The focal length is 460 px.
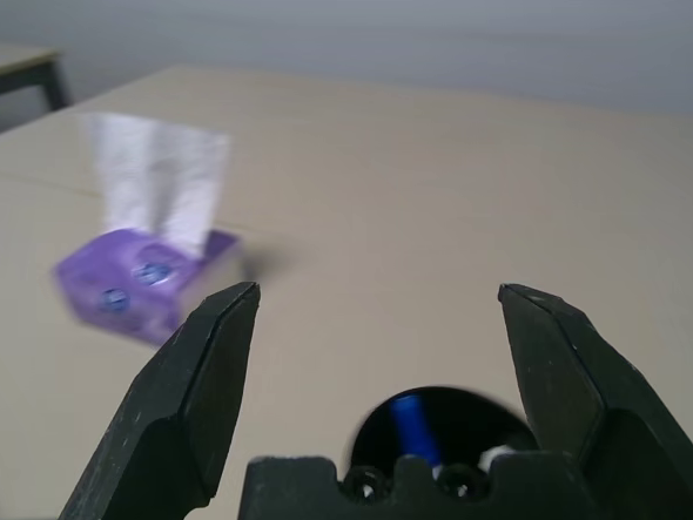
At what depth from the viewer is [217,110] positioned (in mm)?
868

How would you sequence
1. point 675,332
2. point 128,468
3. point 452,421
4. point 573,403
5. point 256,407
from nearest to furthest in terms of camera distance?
1. point 128,468
2. point 573,403
3. point 452,421
4. point 256,407
5. point 675,332

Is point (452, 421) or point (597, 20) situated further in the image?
point (597, 20)

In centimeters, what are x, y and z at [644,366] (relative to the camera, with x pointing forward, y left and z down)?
(37.5, -23.6, 8.5)

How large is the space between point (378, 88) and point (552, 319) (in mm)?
957

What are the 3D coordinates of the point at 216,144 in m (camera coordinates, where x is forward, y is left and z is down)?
(0.364, 0.102, -0.091)

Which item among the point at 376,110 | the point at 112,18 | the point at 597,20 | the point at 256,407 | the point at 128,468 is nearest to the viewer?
the point at 128,468

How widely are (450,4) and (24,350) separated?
1217 millimetres

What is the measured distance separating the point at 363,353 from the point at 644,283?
0.958 ft

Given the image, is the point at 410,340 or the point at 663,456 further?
the point at 410,340

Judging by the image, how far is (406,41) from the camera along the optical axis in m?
1.284

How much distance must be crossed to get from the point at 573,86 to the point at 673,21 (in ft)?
0.745

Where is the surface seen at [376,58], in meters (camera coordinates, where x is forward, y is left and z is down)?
(1.340, -0.086, -0.582)

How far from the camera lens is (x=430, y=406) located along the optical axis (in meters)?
0.213

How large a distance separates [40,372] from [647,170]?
764 mm

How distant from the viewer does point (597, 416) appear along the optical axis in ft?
0.263

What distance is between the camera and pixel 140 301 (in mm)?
356

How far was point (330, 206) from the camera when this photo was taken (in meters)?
0.580

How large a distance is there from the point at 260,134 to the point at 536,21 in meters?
0.813

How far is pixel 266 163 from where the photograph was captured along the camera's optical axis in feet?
2.224

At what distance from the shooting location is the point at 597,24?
1.116 m

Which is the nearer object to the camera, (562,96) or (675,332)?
(675,332)

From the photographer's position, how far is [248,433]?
12.67 inches
